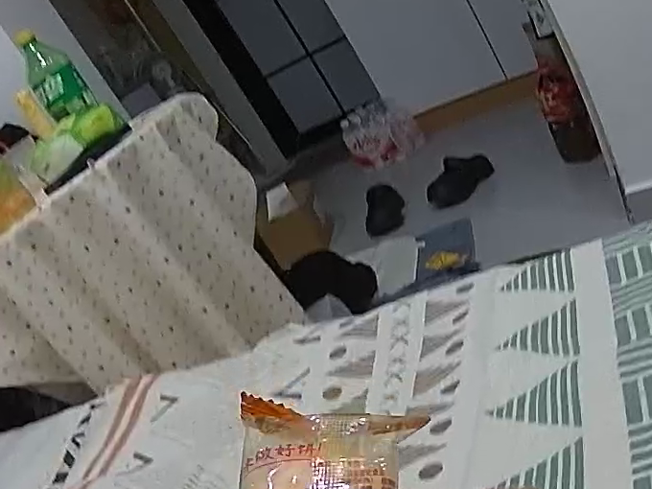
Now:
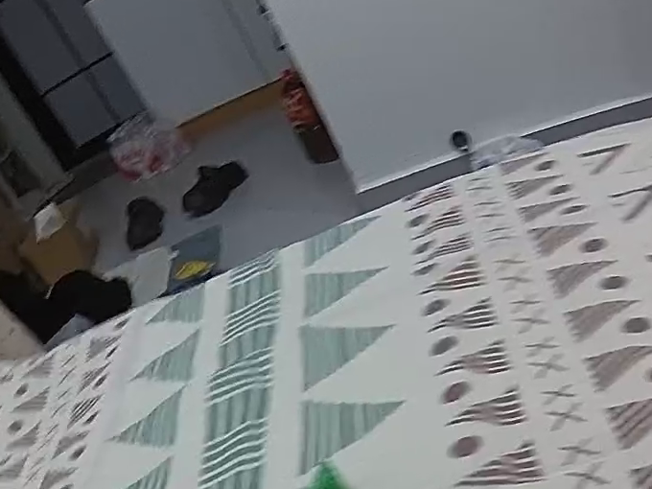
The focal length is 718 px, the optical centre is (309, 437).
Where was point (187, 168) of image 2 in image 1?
[426, 159]
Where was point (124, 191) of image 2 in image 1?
[357, 178]
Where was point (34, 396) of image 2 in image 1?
[357, 360]
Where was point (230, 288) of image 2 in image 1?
[605, 258]
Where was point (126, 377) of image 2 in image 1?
[488, 345]
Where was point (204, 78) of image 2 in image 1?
[440, 70]
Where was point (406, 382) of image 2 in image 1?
out of view
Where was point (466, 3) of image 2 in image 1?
out of view
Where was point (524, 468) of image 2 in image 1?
out of view
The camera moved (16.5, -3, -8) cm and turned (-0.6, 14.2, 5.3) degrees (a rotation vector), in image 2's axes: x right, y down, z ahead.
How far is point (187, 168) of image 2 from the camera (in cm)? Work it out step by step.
Same point in image 1: (426, 159)
Lens distortion: too large to triangulate
Depth ≈ 240.9 cm
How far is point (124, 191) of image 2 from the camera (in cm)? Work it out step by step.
Same point in image 1: (357, 178)
Lens distortion: too large to triangulate
Depth ≈ 257.0 cm
